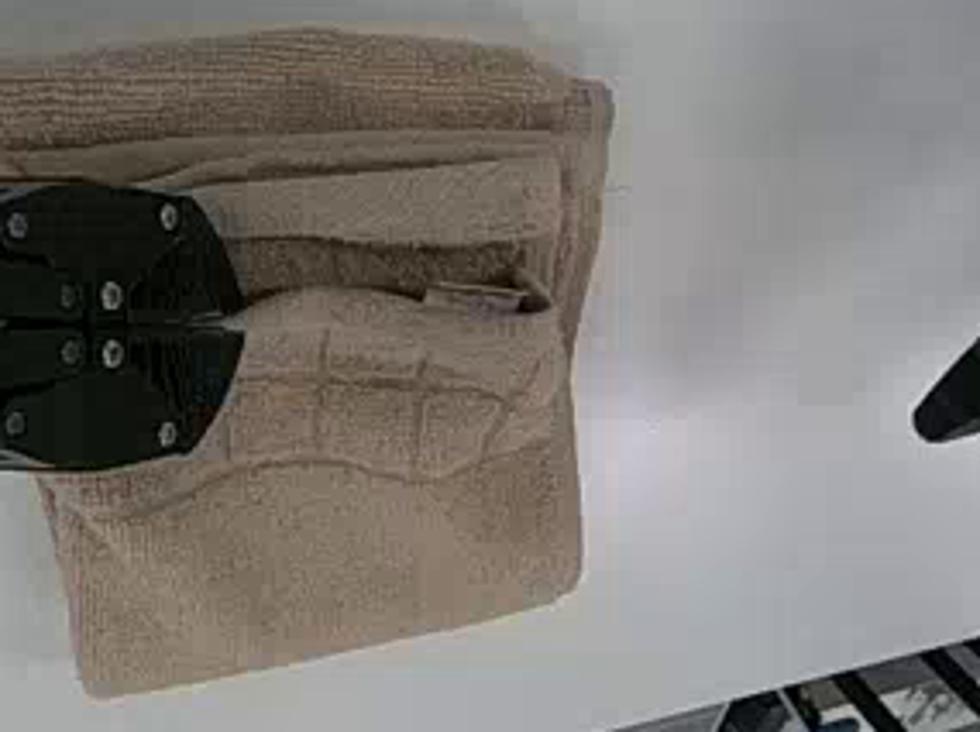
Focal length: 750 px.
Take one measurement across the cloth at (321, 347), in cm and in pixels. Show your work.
Real size: about 20.8 cm
Edge pixels: (259, 34), (380, 641)
Size in pixels = sqrt((380 - 259)^2 + (641 - 34)^2) = 619 px
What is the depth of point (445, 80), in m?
0.223
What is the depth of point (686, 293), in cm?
31.1
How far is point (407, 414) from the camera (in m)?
0.244
